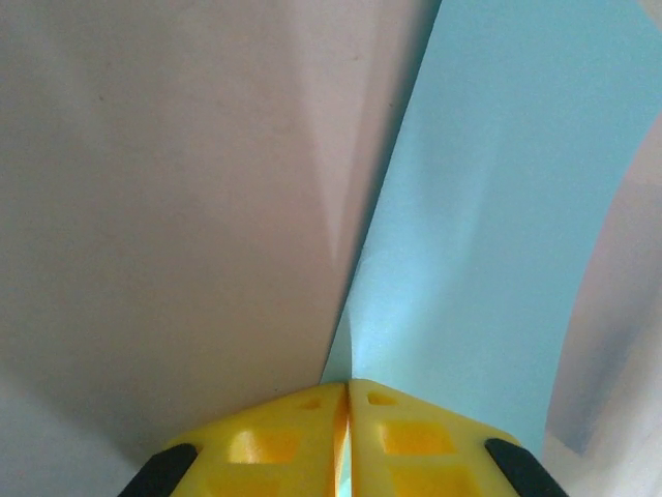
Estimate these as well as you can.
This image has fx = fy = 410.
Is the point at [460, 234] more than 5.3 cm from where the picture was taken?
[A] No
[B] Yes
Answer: [B]
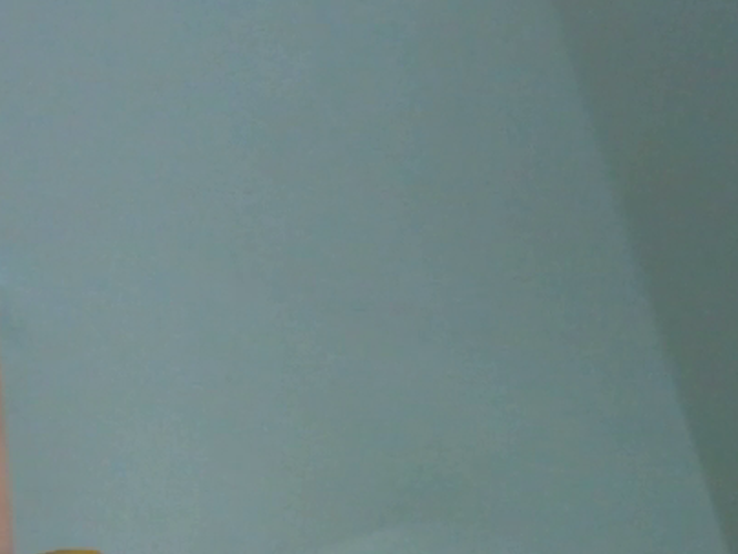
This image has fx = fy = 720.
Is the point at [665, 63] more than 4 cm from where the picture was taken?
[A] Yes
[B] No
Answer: [A]
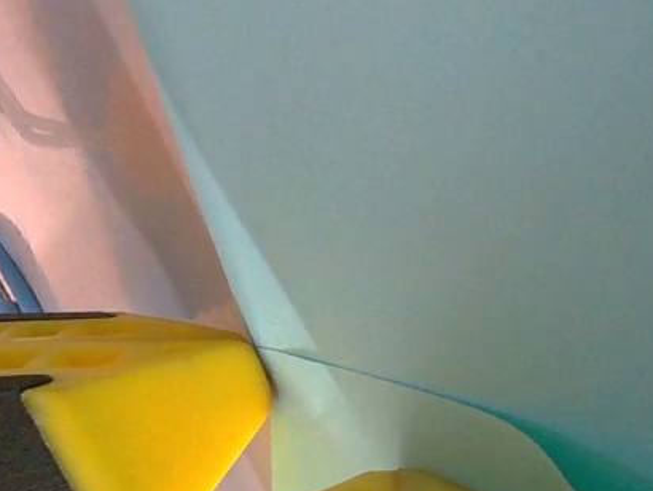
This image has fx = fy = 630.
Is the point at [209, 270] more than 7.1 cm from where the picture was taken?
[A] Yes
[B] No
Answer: [A]
